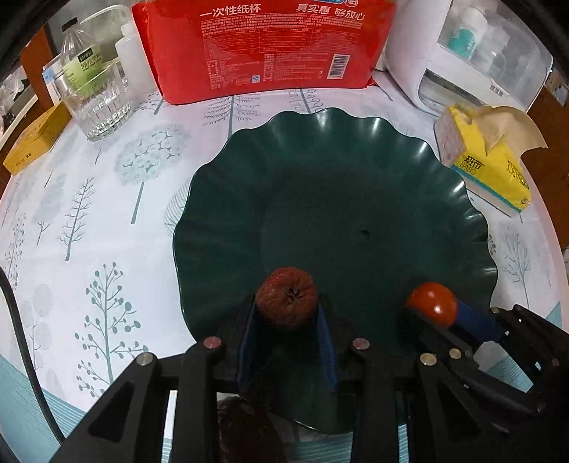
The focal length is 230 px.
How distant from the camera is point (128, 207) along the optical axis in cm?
16.0

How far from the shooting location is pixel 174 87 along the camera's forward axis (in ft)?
0.643

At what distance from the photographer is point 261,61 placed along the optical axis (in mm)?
195

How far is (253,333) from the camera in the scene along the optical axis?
96mm

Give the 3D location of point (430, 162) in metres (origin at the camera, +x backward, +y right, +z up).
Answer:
(-0.172, 0.135, 0.066)

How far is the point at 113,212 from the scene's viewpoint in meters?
0.157

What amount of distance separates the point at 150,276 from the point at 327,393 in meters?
0.136

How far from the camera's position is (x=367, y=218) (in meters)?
0.158

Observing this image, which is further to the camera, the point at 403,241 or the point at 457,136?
the point at 457,136

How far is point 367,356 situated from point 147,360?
3.17 inches

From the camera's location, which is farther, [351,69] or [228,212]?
[351,69]

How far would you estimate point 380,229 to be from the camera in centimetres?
15.5

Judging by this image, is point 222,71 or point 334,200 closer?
point 334,200

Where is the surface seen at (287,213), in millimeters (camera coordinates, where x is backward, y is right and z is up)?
(-157, 2, 12)

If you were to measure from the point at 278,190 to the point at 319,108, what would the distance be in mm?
136

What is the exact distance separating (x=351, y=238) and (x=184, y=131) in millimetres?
191

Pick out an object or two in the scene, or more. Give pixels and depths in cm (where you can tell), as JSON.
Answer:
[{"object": "dark green scalloped plate", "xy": [332, 186], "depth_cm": 16.8}, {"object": "tree-patterned worktop", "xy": [100, 201], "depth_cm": 16.2}, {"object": "wrinkled brown fruit", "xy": [286, 298], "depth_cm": 10.5}, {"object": "ribbed glass", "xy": [97, 105]}]

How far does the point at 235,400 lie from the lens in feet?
0.287
